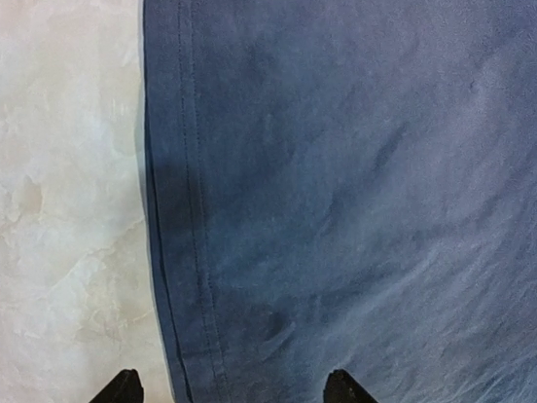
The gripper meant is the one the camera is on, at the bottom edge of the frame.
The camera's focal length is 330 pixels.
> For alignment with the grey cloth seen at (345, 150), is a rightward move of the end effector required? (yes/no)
Yes.
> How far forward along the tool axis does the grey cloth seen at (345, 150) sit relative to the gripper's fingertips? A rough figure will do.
Approximately 0.10 m.
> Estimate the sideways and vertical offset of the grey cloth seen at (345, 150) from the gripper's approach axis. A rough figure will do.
0.06 m right; 0.05 m up.
